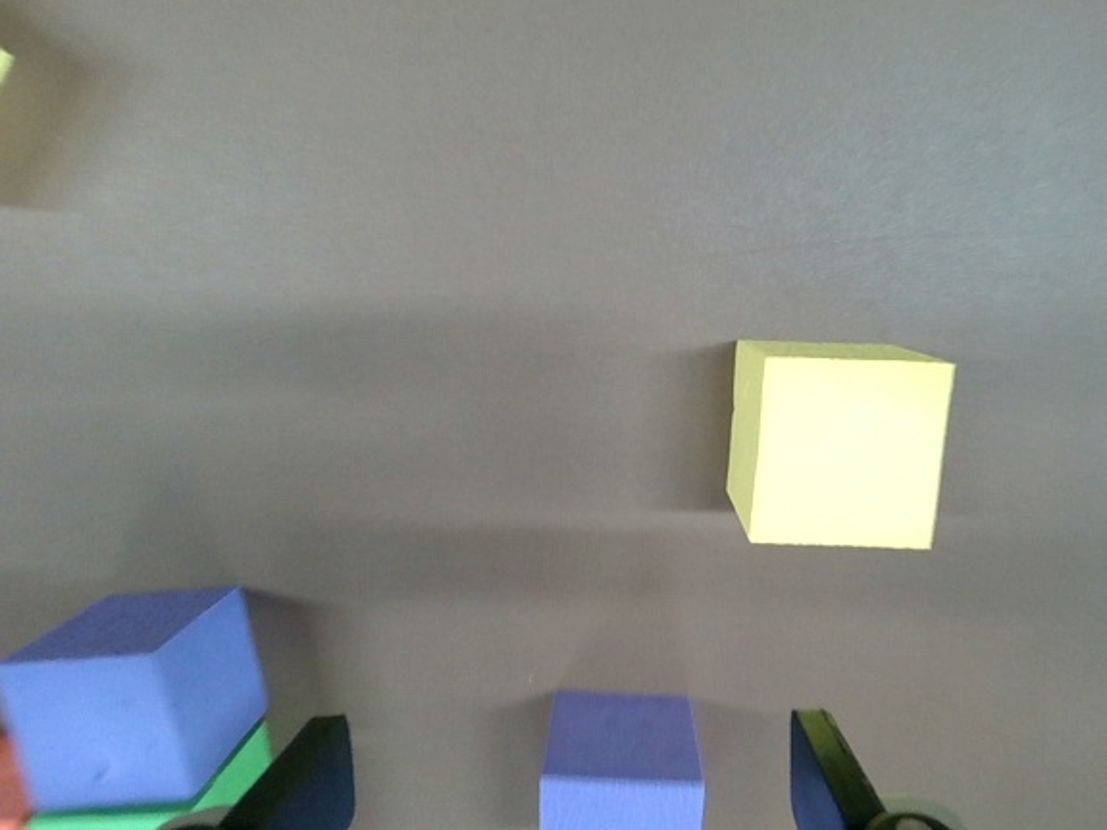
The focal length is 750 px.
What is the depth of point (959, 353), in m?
0.293
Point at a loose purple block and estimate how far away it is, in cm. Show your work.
Pixel: (620, 807)
Edges: (540, 801), (703, 801)
Size in the image = 703 - 540 = 163 px
Real size ≈ 6.1 cm
Depth = focal length * real size / size in the image = 750 * 6.1 / 163 = 28.1 cm
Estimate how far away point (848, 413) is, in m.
0.237
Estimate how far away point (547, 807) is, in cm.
27.6
